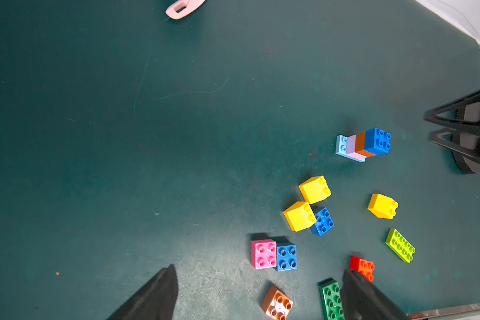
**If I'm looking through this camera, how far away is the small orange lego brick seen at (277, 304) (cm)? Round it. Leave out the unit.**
27

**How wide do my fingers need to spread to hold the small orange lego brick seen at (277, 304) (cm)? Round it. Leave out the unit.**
4

